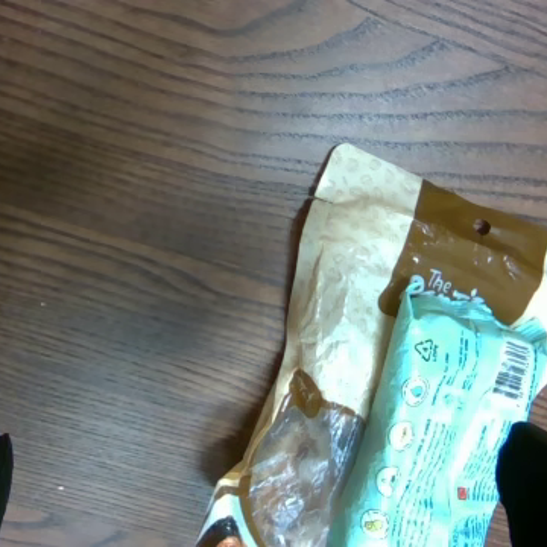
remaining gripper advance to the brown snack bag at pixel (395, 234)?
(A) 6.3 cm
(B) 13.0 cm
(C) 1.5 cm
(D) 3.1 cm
(B) 13.0 cm
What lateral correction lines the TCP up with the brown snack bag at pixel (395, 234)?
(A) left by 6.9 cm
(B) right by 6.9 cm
(B) right by 6.9 cm
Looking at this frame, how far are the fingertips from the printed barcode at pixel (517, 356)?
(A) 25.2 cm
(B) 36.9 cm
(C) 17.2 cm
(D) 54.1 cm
(C) 17.2 cm
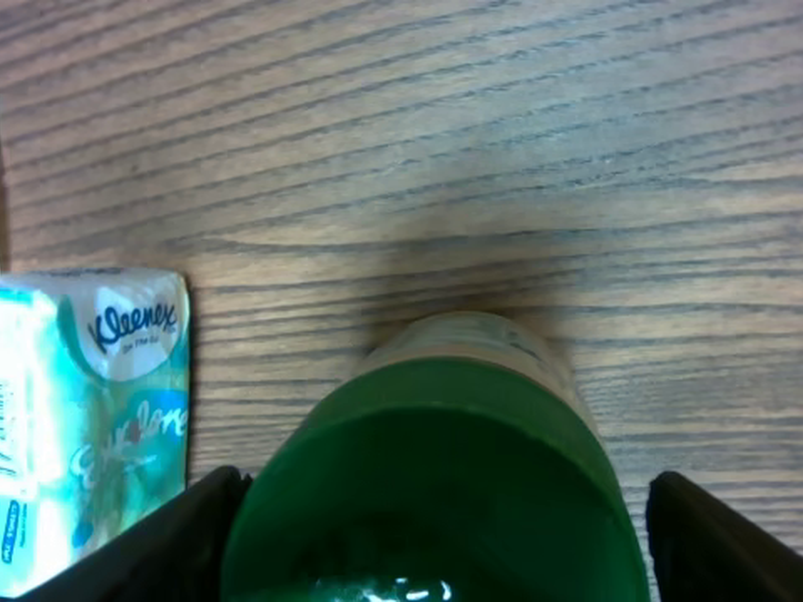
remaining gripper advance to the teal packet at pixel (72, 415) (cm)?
2.7 cm
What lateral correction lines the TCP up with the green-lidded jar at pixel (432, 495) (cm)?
Left by 0.4 cm
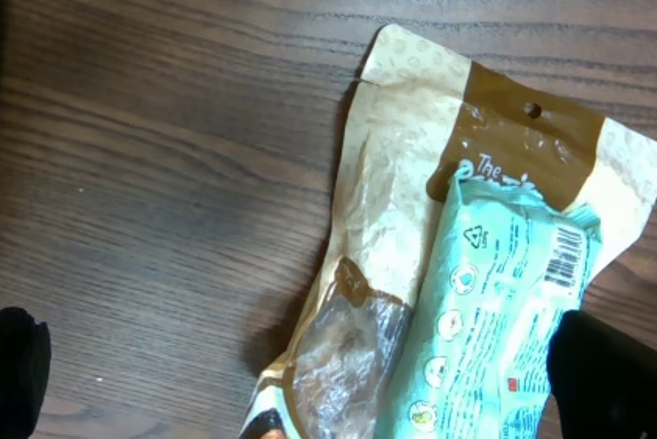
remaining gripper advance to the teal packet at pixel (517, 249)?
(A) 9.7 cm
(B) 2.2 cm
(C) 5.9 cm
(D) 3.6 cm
(A) 9.7 cm
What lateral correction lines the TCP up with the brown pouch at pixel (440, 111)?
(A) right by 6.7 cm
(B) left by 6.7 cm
(A) right by 6.7 cm
